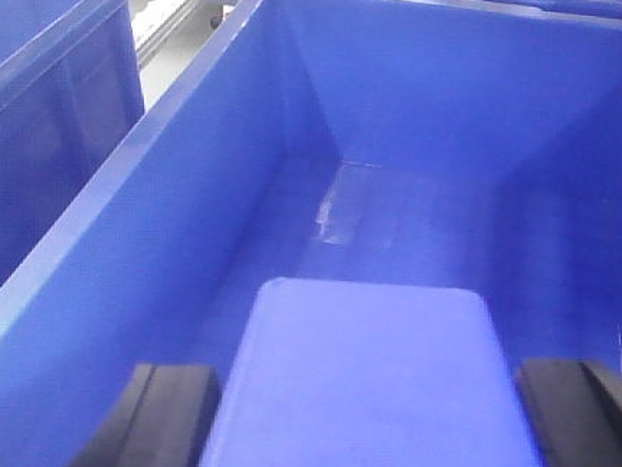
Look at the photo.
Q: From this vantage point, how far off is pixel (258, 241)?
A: Pixel (258, 241) sits about 60.4 cm away.
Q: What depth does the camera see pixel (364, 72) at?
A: 62.3 cm, roughly.
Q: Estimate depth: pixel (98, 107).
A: Around 61.6 cm.
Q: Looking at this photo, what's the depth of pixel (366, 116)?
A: That's 64.9 cm.
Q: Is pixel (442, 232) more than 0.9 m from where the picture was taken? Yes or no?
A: No.
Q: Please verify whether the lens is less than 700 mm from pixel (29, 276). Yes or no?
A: Yes.
